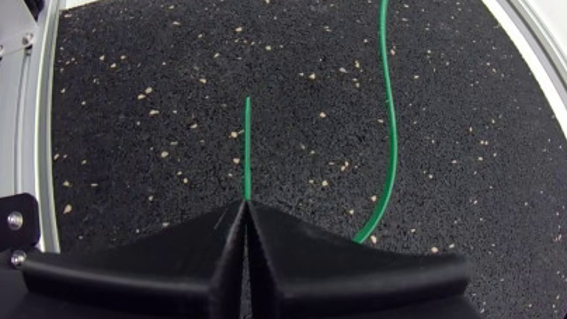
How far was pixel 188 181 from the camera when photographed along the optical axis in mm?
231

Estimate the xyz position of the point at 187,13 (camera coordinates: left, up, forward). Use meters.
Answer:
(0.096, 0.147, 0.289)

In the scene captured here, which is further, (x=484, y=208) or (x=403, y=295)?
(x=484, y=208)

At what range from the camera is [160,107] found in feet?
0.816

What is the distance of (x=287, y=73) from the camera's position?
278 millimetres

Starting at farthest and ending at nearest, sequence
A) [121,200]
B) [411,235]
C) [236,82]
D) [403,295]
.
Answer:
[236,82], [411,235], [121,200], [403,295]

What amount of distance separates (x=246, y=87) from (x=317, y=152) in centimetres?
8.2

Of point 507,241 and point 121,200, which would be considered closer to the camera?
point 121,200

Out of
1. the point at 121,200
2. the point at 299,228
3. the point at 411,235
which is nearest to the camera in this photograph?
the point at 299,228

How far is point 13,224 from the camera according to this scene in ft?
0.535

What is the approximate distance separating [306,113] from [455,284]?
234 mm

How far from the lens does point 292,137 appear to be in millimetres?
257

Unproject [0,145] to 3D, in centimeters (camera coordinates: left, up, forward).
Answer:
(23.2, 0.4, 18.7)

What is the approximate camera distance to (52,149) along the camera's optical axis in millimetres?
218

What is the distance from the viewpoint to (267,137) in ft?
0.834

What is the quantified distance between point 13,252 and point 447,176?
0.357m

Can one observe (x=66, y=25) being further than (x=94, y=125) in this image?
Yes

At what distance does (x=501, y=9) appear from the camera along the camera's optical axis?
0.419 metres

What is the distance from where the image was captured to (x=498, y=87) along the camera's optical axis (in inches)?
12.72

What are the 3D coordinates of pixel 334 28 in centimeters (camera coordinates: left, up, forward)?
(-5.5, 13.3, 30.8)

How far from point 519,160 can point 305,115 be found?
25.6cm

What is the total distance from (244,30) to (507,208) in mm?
323

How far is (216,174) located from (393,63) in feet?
0.679
